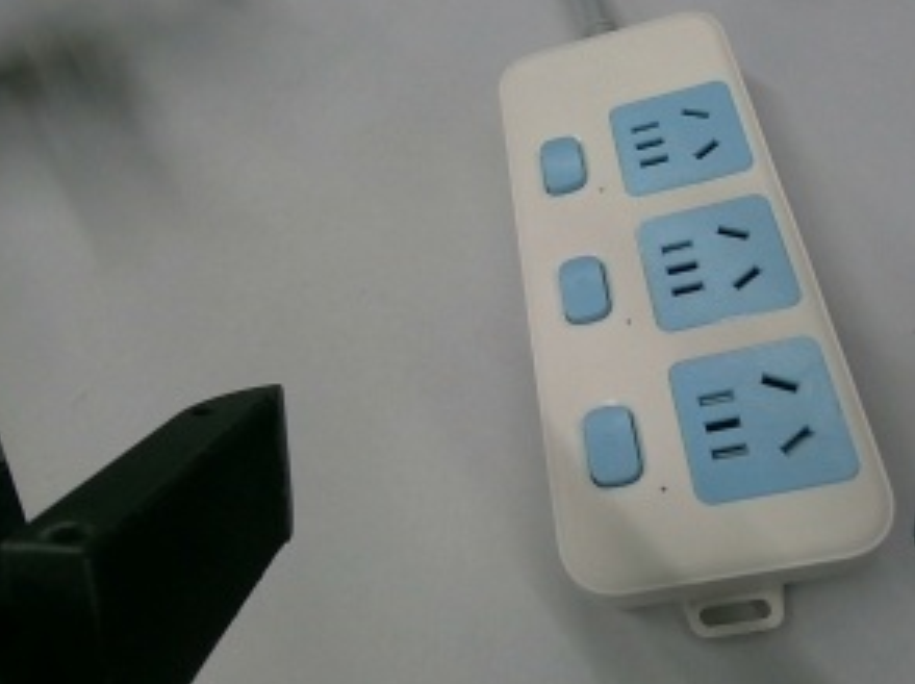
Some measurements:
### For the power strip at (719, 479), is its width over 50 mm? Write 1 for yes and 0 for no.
1

